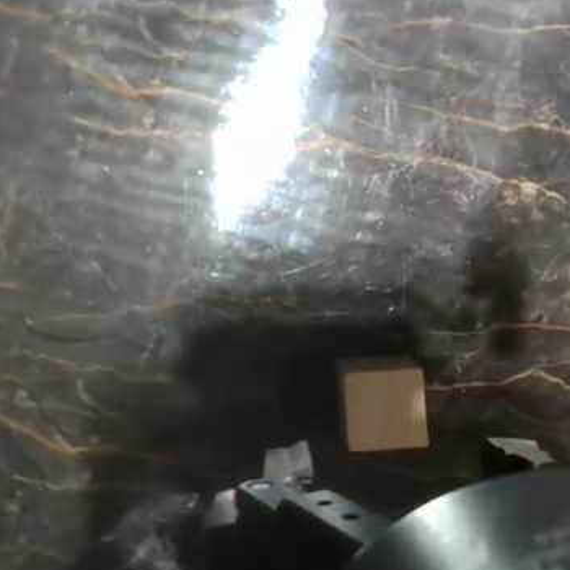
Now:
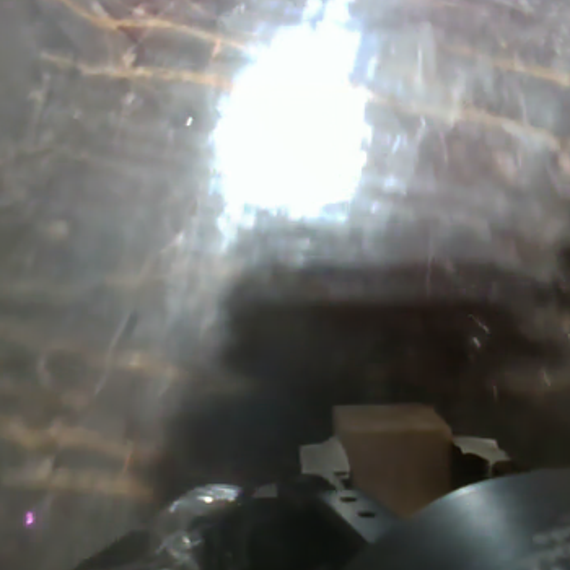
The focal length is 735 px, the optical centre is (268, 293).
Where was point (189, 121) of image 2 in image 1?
[201, 171]
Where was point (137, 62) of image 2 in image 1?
[156, 124]
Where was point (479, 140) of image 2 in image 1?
[438, 180]
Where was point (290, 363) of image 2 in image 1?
[293, 371]
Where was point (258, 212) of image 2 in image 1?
[261, 246]
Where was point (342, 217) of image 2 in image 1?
[331, 247]
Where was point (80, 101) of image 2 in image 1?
[109, 159]
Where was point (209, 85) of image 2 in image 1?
[214, 141]
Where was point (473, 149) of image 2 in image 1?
[433, 187]
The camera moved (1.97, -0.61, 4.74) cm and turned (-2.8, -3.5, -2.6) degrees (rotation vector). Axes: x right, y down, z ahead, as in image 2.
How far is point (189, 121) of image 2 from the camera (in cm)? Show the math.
Match in image 1: (201, 171)
Lens distortion: small
Without the rotation = (201, 171) rotated by (2.8, 3.5, 2.6) degrees = (252, 132)
Disparity in x = 252 - 189 = 63 px
Pixels from centre = 252 - 268 = -16 px
Depth = (focal length * move right - pixels from centre * move ahead) / disparity = (735 * 1.97 - (-16) * 4.74) / 63 = (1447.95 - (-75.84)) / 63 = 1523.79 / 63 = 24.2 cm
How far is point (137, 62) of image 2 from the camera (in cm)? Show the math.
Match in image 1: (156, 124)
Lens distortion: small
Without the rotation = (156, 124) rotated by (2.8, 3.5, 2.6) degrees = (209, 83)
Disparity in x = 209 - 137 = 72 px
Pixels from centre = 209 - 268 = -59 px
Depth = (focal length * move right - pixels from centre * move ahead) / disparity = (735 * 1.97 - (-59) * 4.74) / 72 = (1447.95 - (-279.66)) / 72 = 1727.61 / 72 = 24.0 cm
